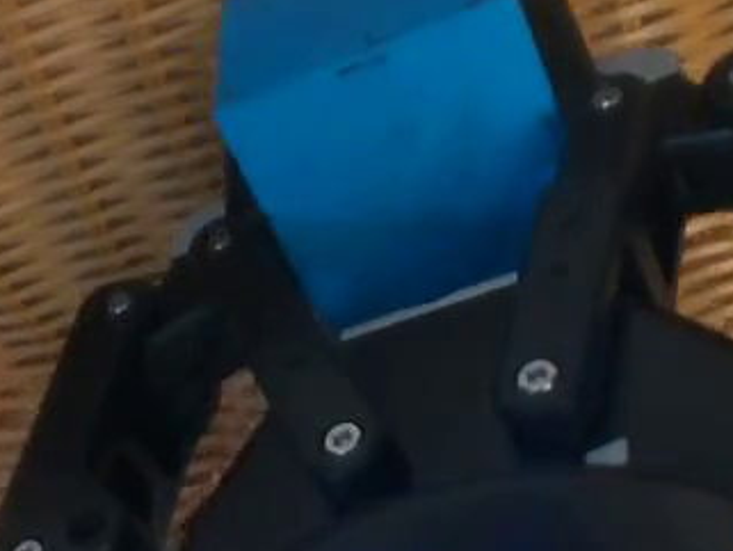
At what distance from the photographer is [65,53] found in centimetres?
29.1

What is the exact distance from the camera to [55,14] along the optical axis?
0.288 meters

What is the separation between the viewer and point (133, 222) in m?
0.312

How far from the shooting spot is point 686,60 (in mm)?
309

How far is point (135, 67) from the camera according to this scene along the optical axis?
29.5 cm

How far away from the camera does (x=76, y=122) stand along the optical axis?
0.298 meters

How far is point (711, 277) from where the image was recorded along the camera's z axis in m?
0.321

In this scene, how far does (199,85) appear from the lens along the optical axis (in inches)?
11.72

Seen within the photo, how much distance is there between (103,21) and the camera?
0.289 m
